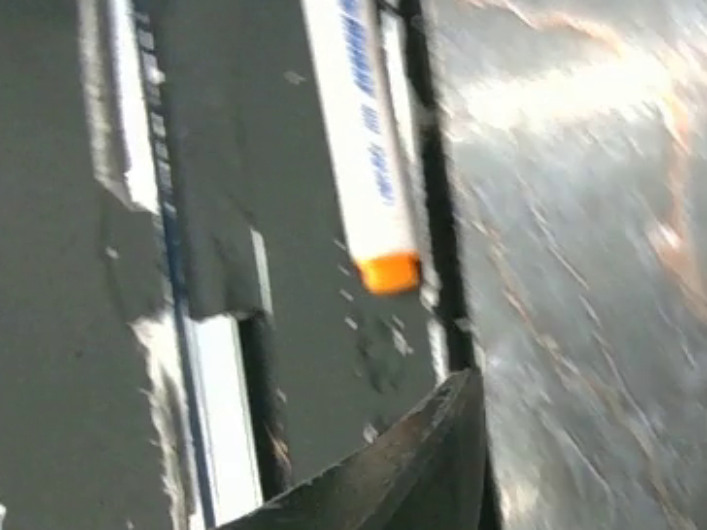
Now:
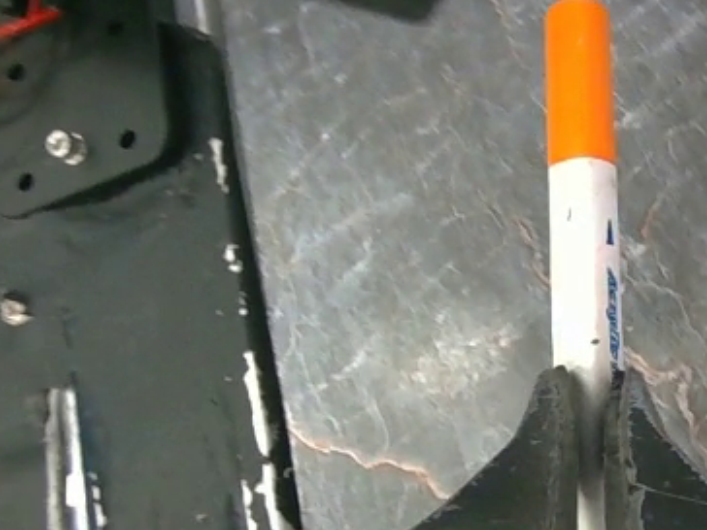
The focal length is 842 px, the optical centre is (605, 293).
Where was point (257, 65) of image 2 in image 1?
out of view
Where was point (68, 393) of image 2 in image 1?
out of view
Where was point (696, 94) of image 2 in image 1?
out of view
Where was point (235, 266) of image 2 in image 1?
out of view
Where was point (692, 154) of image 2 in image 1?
out of view
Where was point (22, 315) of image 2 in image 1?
out of view
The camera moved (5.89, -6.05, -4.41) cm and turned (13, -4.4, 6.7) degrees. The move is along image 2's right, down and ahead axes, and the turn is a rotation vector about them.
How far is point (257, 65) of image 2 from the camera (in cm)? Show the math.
Same point in image 1: out of view, so can't triangulate
Depth by eye ~ 26.0 cm
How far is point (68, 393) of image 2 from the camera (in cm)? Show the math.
Same point in image 1: out of view, so can't triangulate
Depth by eye ~ 25.2 cm
